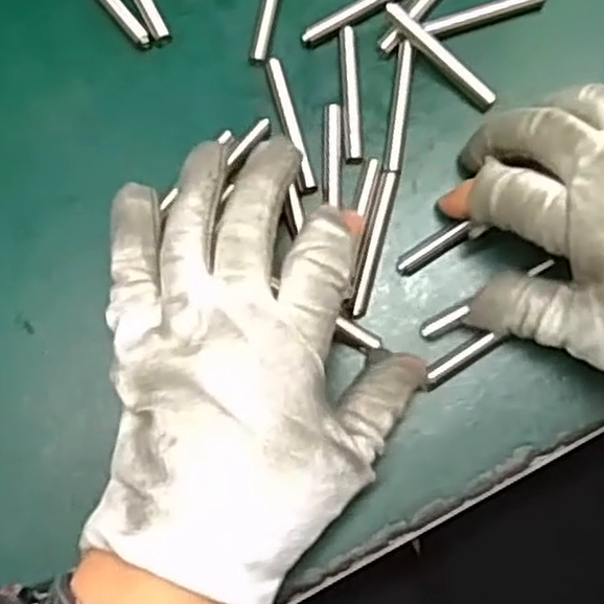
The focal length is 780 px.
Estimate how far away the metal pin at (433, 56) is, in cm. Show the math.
Opposite edges: (386, 6), (493, 105)
True size ≈ 6.1 cm
Size in pixels = √((493 - 386)² + (105 - 6)²) = 146 px
Distance from the camera = focal length · true size / size in pixels = 780 · 6.1 / 146 = 32.6 cm
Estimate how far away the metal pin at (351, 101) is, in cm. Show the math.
Opposite edges: (346, 25), (353, 162)
True size ≈ 5.7 cm
Size in pixels = √((353 - 346)² + (162 - 25)²) = 137 px
Distance from the camera = focal length · true size / size in pixels = 780 · 5.7 / 137 = 32.5 cm
